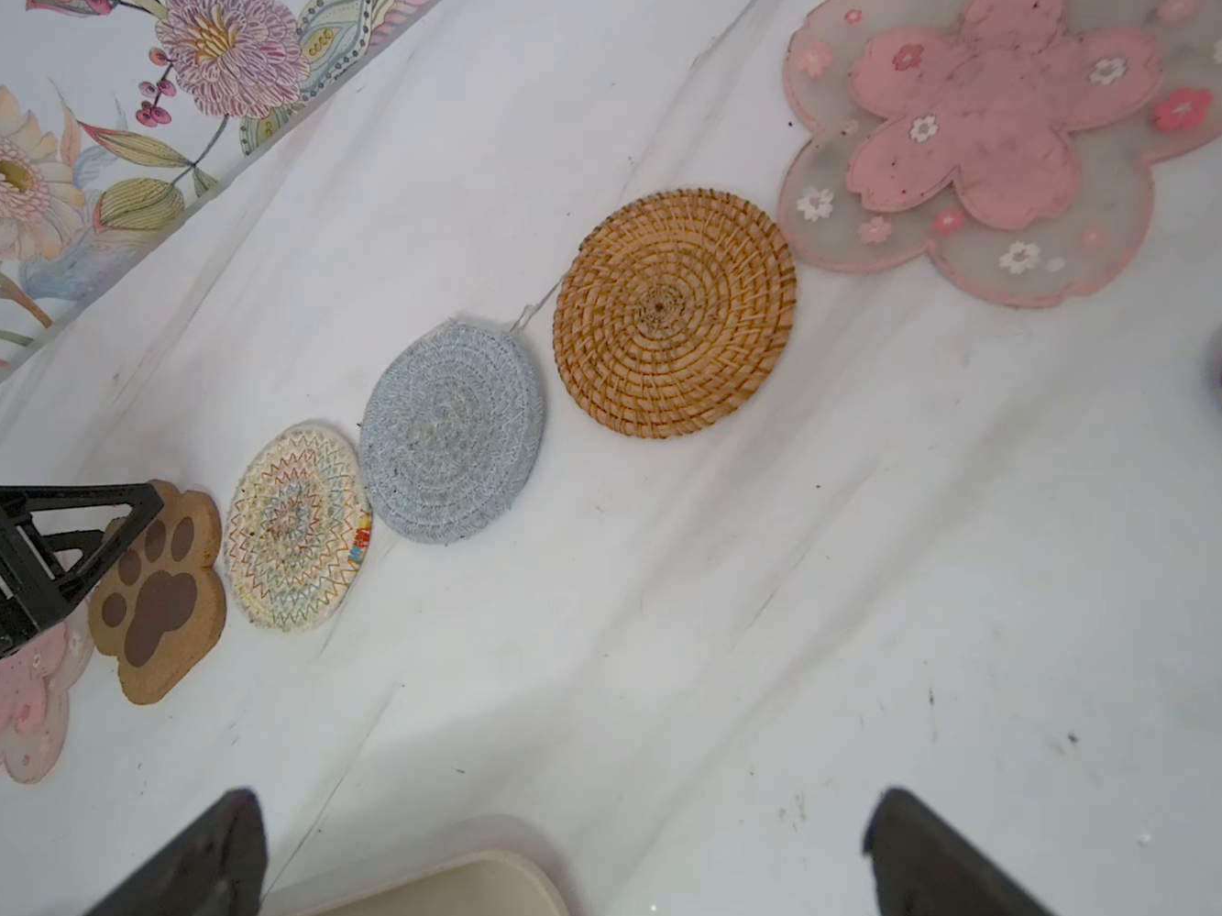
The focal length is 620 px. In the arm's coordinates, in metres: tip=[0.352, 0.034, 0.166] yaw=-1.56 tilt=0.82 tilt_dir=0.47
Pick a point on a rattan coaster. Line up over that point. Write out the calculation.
Rattan coaster: at (676, 313)
Where the gripper would land: (729, 717)
Error right in the image ≈ -0.010 m
Error up in the image ≈ 0.154 m
Image right, in the arm's axes = (cos(yaw), sin(yaw)) = (cos(-1.56), sin(-1.56)) = (0.011, -1.000)
Image up, in the arm's axes = (-sin(yaw), cos(yaw)) = (1.000, 0.011)
Move = error right × image right + error up × image up = -0.010 × (0.011, -1.000) + 0.154 × (1.000, 0.011) = (0.154, 0.012) m
New position = tip + move = (0.352, 0.034) + (0.154, 0.012) = (0.506, 0.046) m
Distance to move = √(0.154² + 0.012²) = 0.154 m
Lined up to begin with (within 0.02 m)? 0.154 ≥ 0.02, so no
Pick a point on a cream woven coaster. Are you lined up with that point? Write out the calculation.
Cream woven coaster: at (297, 525)
Where the gripper would land: (729, 717)
Error right in the image ≈ -0.223 m
Error up in the image ≈ 0.083 m
Image right, in the arm's axes = (cos(yaw), sin(yaw)) = (cos(-1.56), sin(-1.56)) = (0.011, -1.000)
Image up, in the arm's axes = (-sin(yaw), cos(yaw)) = (1.000, 0.011)
Move = error right × image right + error up × image up = -0.223 × (0.011, -1.000) + 0.083 × (1.000, 0.011) = (0.081, 0.224) m
New position = tip + move = (0.352, 0.034) + (0.081, 0.224) = (0.433, 0.258) m
Distance to move = √(0.081² + 0.224²) = 0.238 m
Lined up (within 0.02 m)? 0.238 ≥ 0.02, so no
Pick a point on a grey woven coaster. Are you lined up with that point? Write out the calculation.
Grey woven coaster: at (456, 432)
Where the gripper would land: (729, 717)
Error right in the image ≈ -0.122 m
Error up in the image ≈ 0.119 m
Image right, in the arm's axes = (cos(yaw), sin(yaw)) = (cos(-1.56), sin(-1.56)) = (0.011, -1.000)
Image up, in the arm's axes = (-sin(yaw), cos(yaw)) = (1.000, 0.011)
Move = error right × image right + error up × image up = -0.122 × (0.011, -1.000) + 0.119 × (1.000, 0.011) = (0.118, 0.123) m
New position = tip + move = (0.352, 0.034) + (0.118, 0.123) = (0.470, 0.157) m
Distance to move = √(0.118² + 0.123²) = 0.170 m
Lined up (within 0.02 m)? 0.170 ≥ 0.02, so no
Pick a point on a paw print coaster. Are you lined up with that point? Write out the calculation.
Paw print coaster: at (159, 592)
Where the gripper would land: (729, 717)
Error right in the image ≈ -0.334 m
Error up in the image ≈ 0.054 m
Image right, in the arm's axes = (cos(yaw), sin(yaw)) = (cos(-1.56), sin(-1.56)) = (0.011, -1.000)
Image up, in the arm's axes = (-sin(yaw), cos(yaw)) = (1.000, 0.011)
Move = error right × image right + error up × image up = -0.334 × (0.011, -1.000) + 0.054 × (1.000, 0.011) = (0.050, 0.335) m
New position = tip + move = (0.352, 0.034) + (0.050, 0.335) = (0.402, 0.369) m
Distance to move = √(0.050² + 0.335²) = 0.339 m
Lined up (within 0.02 m)? 0.339 ≥ 0.02, so no
